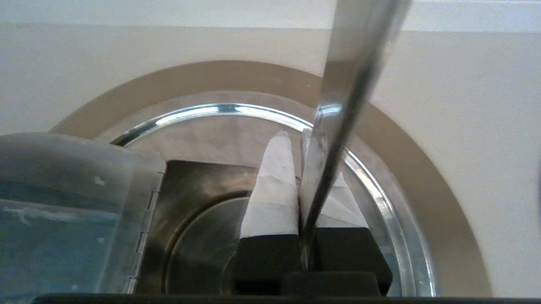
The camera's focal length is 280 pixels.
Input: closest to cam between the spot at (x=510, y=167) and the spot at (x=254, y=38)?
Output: In the depth comparison of the spot at (x=510, y=167) and the spot at (x=254, y=38), the closer one is the spot at (x=510, y=167).
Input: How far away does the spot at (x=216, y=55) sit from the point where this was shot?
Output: The camera is separated from the spot at (x=216, y=55) by 22.7 centimetres.
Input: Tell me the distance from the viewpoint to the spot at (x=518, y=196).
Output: The photo places the spot at (x=518, y=196) at a depth of 18.1 centimetres.
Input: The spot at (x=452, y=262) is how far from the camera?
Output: The depth of the spot at (x=452, y=262) is 16.7 centimetres.
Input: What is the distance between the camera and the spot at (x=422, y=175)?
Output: The spot at (x=422, y=175) lies at roughly 18.8 centimetres from the camera.
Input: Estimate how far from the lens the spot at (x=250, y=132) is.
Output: The z-distance from the camera to the spot at (x=250, y=132) is 20.4 centimetres.
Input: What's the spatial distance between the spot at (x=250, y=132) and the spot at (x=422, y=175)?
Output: A string stretched from the spot at (x=250, y=132) to the spot at (x=422, y=175) would measure 12.4 centimetres.
